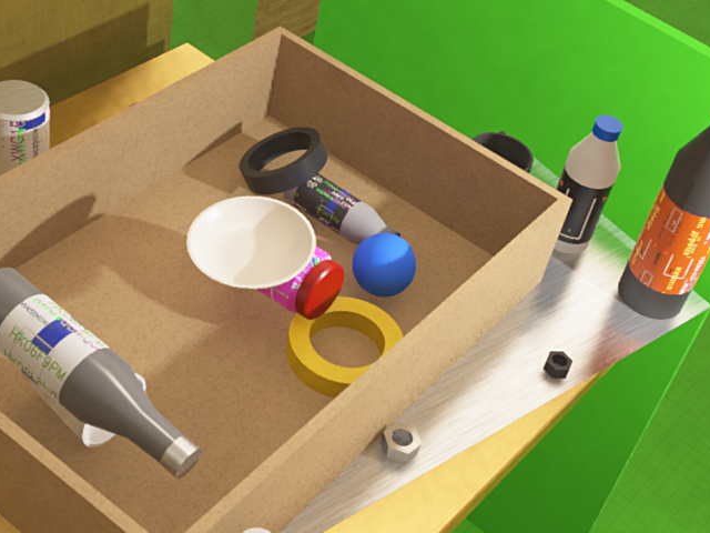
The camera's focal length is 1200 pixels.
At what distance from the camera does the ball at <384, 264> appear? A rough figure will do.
approximately 1221 mm
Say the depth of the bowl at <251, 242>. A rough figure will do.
approximately 1163 mm
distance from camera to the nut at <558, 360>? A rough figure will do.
approximately 1241 mm
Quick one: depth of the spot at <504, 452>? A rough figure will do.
approximately 1149 mm
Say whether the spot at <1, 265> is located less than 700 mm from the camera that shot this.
no
